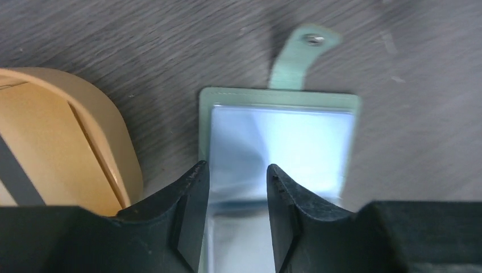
Question: How far is the fingertip position from the yellow-orange oval dish @ (62, 148)? Answer in a sentence.
Answer: The gap is 10 centimetres.

